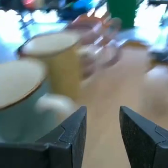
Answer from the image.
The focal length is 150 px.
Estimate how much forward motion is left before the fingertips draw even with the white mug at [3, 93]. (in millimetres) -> 58 millimetres
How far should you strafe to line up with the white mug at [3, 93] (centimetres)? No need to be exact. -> 11 centimetres left
